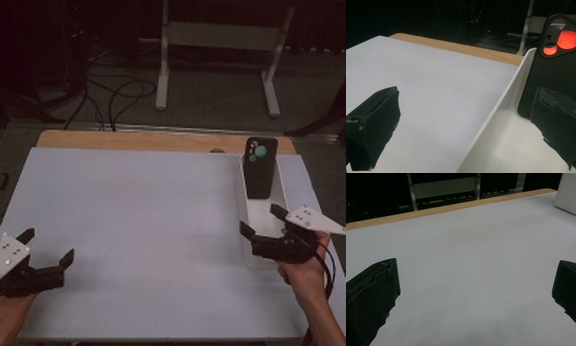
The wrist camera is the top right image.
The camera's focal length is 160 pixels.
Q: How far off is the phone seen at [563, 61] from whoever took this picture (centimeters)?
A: 23.8 cm.
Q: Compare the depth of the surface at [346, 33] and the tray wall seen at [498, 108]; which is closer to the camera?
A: The tray wall seen at [498, 108].
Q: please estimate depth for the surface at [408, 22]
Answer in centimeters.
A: 155.1 cm.
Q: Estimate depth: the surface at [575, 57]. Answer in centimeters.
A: 23.1 cm.
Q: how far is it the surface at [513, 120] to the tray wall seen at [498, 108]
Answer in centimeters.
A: 11.3 cm.
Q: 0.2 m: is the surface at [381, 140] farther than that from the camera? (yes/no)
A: No.
